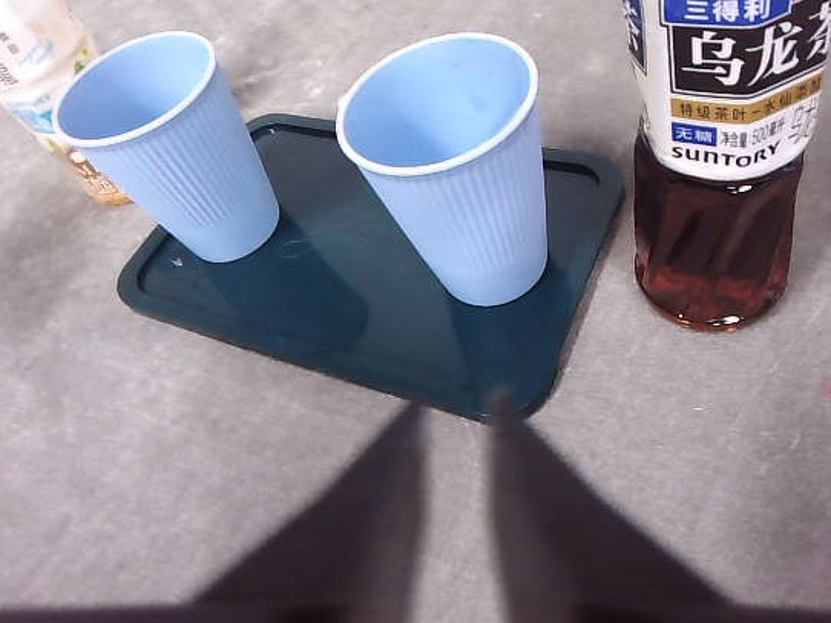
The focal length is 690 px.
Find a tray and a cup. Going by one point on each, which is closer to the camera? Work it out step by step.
Tray: pixel (338, 299), depth ≈ 36.3 cm
Cup: pixel (436, 125), depth ≈ 32.3 cm
Comparison: 32.3 < 36.3
Answer: cup
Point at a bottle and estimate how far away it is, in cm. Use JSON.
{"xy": [17, 36], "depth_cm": 37.2}
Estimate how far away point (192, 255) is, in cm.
41.1
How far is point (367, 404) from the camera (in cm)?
32.5
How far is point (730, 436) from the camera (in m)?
0.275
